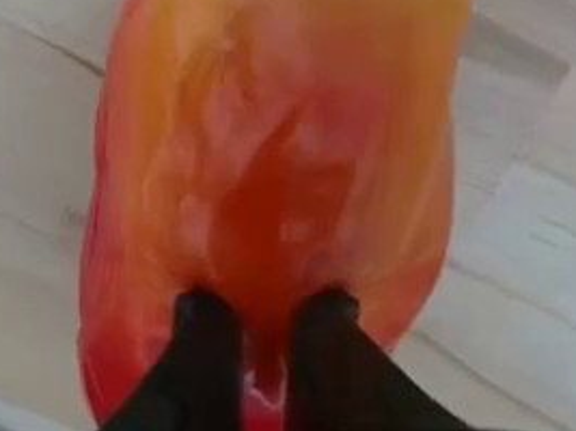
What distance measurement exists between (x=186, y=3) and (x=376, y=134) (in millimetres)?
36

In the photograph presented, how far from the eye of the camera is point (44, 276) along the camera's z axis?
155mm

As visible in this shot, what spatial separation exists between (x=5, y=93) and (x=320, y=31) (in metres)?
0.07

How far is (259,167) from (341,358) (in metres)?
0.04

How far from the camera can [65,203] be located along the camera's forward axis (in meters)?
0.15

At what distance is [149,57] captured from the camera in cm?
11.1

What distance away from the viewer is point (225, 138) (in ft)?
0.35

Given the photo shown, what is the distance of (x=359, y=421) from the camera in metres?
0.07

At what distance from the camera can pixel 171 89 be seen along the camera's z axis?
0.352ft

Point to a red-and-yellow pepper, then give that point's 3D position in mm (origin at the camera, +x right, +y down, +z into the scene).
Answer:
(285,136), at (-1, -12, 106)

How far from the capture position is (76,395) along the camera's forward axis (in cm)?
16.6

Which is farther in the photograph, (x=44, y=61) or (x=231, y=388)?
(x=44, y=61)

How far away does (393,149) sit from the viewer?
4.42 inches

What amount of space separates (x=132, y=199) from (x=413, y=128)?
0.150 ft

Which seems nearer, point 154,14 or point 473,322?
point 154,14

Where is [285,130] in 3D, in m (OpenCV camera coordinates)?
(-0.001, -0.013, 0.106)

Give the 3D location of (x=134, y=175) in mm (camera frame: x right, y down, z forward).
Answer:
(-25, -7, 111)

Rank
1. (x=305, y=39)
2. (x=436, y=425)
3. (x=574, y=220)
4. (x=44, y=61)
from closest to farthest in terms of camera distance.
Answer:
(x=436, y=425) < (x=305, y=39) < (x=44, y=61) < (x=574, y=220)
